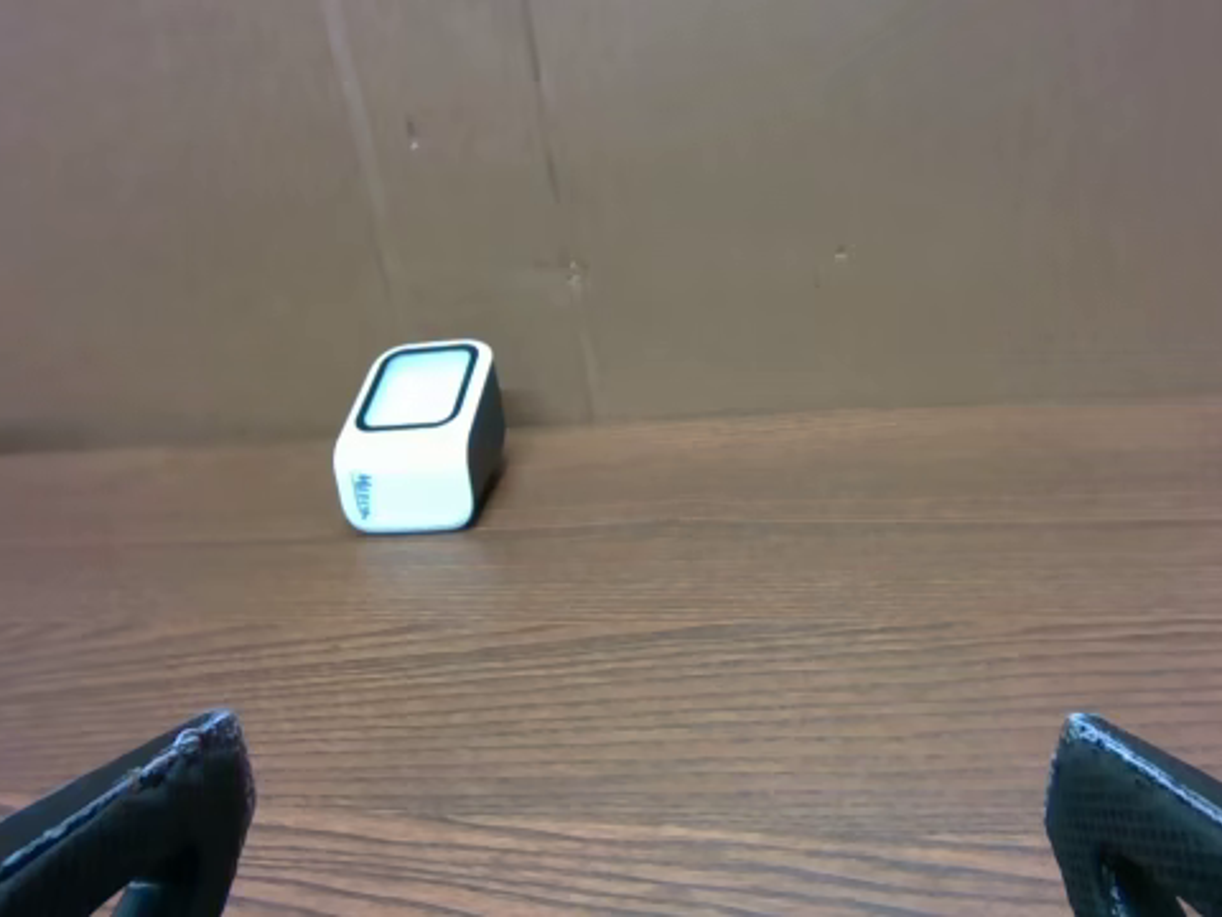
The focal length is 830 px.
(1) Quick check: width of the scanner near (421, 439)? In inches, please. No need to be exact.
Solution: About 4 inches.
